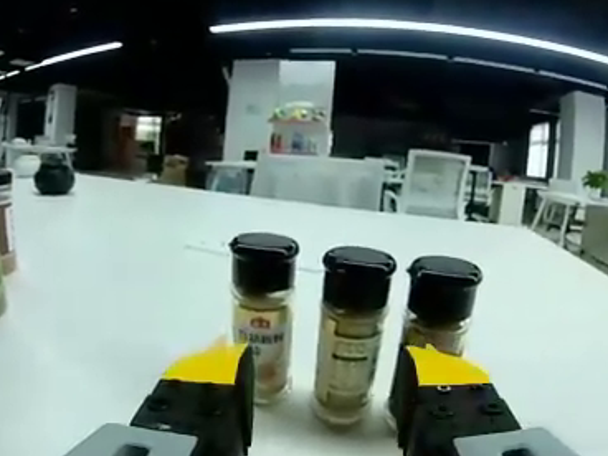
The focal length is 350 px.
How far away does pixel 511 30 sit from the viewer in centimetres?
288.1

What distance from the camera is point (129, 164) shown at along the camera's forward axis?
5.061 m

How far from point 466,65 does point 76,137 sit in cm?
641.2

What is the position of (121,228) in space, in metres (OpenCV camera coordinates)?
(-0.344, 0.010, 0.593)

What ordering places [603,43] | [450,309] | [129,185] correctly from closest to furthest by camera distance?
[450,309]
[129,185]
[603,43]

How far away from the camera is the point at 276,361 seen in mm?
208

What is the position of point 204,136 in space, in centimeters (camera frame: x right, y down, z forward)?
(-161.2, -143.1, 526.3)

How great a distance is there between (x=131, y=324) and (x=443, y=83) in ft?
18.211

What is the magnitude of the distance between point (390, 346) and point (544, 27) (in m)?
4.007

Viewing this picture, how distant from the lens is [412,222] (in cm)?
90.2

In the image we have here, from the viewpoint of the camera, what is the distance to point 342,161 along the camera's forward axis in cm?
117.0

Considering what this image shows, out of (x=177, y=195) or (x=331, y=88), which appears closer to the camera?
(x=177, y=195)

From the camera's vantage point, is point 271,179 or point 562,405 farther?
point 271,179

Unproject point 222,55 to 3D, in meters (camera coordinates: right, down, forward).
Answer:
(-1.368, -2.757, 5.034)

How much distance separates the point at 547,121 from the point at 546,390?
20.661 ft

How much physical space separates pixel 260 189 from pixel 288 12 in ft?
10.398

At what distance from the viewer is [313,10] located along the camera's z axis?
10.863 feet

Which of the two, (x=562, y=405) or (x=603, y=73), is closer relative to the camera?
(x=562, y=405)

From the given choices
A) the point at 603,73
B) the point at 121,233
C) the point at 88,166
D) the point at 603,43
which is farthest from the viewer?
the point at 88,166

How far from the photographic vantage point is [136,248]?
0.496 m

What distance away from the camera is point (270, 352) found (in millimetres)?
205

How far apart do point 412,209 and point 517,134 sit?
12.824ft

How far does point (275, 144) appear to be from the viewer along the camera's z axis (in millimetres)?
4192
